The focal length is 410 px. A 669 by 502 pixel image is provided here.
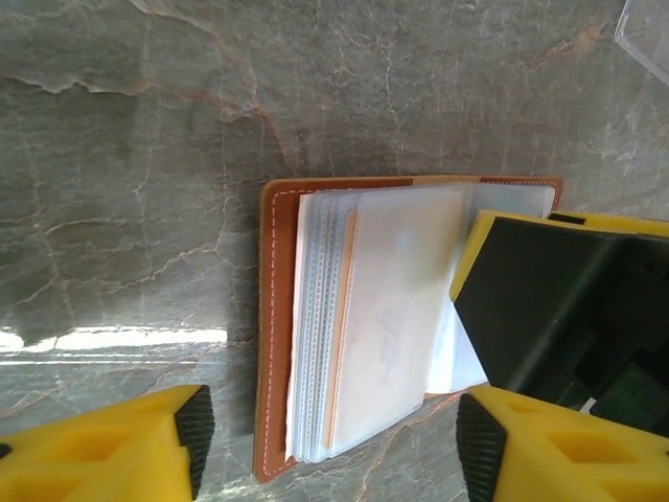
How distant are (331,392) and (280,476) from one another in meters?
0.056

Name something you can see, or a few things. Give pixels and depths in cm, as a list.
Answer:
- pale credit card (401, 299): 14.4 cm
- reddish-brown leather cover (276, 314): 13.0 cm

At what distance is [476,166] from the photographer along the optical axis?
0.168 m

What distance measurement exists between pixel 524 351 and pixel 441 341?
0.168 ft

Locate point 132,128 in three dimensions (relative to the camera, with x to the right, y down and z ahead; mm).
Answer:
(-49, -31, 102)

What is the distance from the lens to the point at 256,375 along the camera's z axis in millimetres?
145

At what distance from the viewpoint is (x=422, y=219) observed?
5.49 inches

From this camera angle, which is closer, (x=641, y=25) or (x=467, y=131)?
(x=467, y=131)

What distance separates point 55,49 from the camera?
0.090 meters

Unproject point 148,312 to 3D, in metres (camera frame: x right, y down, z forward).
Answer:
(-0.052, 0.017, 0.119)

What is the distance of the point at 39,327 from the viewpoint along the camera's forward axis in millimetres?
106

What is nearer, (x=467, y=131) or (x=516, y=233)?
(x=516, y=233)

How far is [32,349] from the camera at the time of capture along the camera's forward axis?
10.7 centimetres

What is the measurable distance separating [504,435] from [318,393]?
0.078 m

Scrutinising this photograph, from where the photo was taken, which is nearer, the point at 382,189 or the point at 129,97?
the point at 129,97

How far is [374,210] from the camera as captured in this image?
12.4 cm

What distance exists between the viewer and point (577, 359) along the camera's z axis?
4.44 inches

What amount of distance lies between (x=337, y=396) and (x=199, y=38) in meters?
0.116
